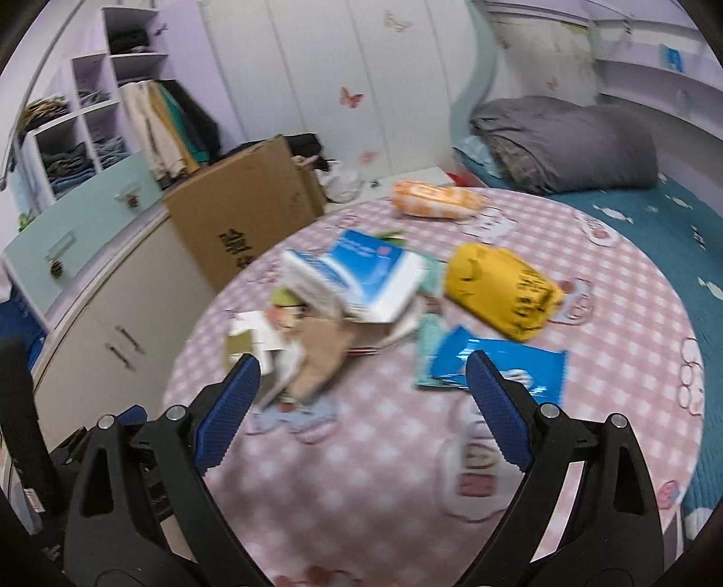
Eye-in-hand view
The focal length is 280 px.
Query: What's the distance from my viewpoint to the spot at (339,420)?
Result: 18.1 cm
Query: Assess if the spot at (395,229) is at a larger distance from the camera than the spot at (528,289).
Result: Yep
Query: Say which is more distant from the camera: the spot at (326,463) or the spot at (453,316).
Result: The spot at (453,316)
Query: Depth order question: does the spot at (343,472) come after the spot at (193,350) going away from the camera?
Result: Nope
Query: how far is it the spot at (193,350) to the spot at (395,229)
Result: 30.3 cm
